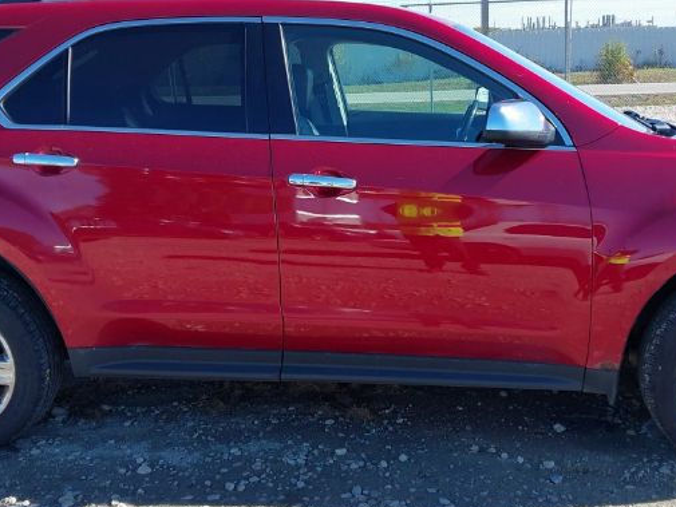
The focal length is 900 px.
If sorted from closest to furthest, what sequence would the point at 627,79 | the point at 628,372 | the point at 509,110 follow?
the point at 509,110
the point at 628,372
the point at 627,79

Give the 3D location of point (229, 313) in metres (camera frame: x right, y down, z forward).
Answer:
(-0.45, 0.25, 3.77)

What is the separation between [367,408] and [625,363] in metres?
1.21

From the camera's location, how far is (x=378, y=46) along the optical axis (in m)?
3.77

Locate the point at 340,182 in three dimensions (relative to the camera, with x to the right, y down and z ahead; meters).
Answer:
(0.01, -0.28, 3.57)

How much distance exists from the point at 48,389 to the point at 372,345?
145cm

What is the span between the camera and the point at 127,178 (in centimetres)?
371

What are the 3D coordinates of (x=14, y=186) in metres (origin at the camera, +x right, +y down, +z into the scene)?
(-1.35, -0.28, 3.79)

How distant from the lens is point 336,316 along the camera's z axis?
3691 millimetres

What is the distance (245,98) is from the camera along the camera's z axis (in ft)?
12.3

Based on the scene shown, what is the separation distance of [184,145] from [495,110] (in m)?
1.27

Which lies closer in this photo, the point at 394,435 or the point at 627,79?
the point at 394,435

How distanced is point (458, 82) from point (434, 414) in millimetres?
1550

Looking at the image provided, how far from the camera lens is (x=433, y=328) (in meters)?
3.64

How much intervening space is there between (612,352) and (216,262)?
5.36ft

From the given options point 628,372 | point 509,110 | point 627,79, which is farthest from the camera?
point 627,79

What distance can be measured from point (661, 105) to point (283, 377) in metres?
17.7

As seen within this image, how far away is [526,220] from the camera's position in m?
3.48

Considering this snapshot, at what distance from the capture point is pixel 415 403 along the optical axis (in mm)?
4348

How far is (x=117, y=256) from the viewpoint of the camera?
3.77 m

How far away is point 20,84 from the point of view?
3874mm

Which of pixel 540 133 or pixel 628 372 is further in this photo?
pixel 628 372

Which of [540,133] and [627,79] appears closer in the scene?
[540,133]
